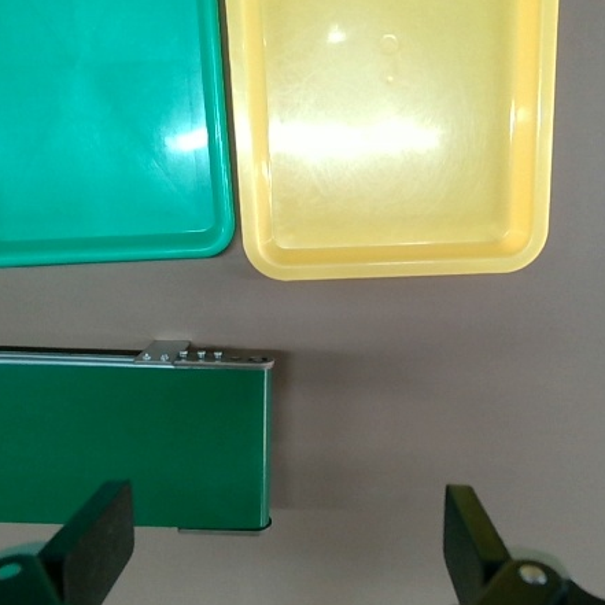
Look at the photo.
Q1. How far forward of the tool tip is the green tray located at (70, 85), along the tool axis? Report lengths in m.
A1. 0.323

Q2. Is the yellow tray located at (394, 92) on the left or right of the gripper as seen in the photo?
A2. right

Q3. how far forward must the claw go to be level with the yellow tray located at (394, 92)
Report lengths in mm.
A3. 320

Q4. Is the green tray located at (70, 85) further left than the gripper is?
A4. Yes

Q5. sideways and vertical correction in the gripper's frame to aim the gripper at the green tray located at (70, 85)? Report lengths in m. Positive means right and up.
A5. -0.210, 0.214

